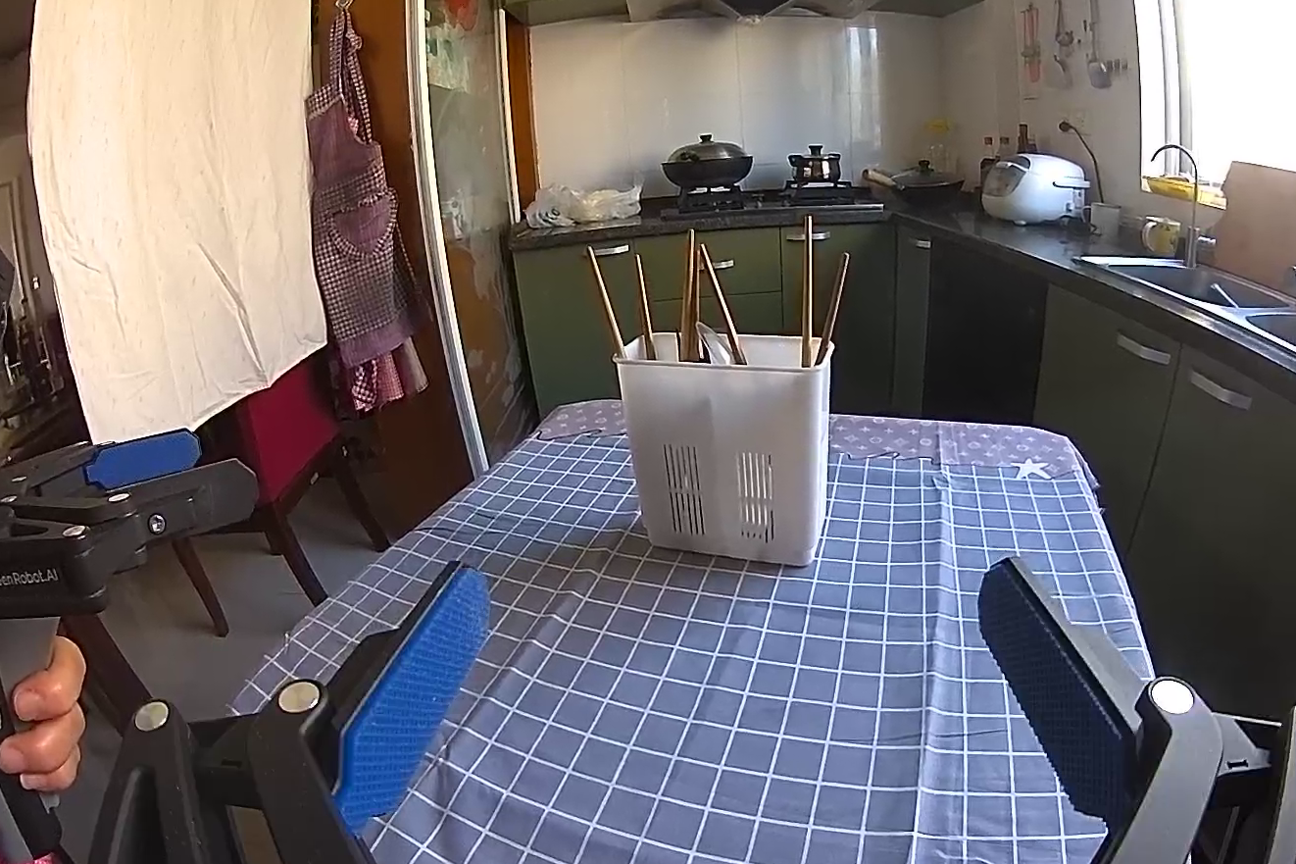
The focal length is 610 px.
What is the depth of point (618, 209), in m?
2.03
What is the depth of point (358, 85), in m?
1.09
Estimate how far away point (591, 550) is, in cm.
46.7
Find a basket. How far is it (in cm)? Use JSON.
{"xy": [727, 444], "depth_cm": 40.2}
